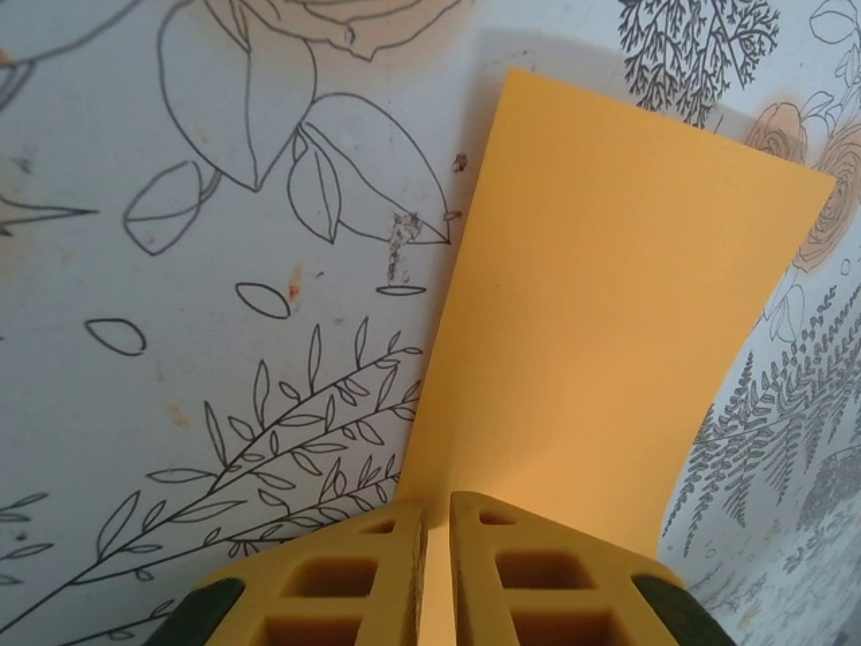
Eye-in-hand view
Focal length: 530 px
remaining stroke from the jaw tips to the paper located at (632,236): 2 centimeters
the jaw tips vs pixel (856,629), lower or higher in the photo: higher
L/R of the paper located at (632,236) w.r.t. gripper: right
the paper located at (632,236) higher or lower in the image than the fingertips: higher
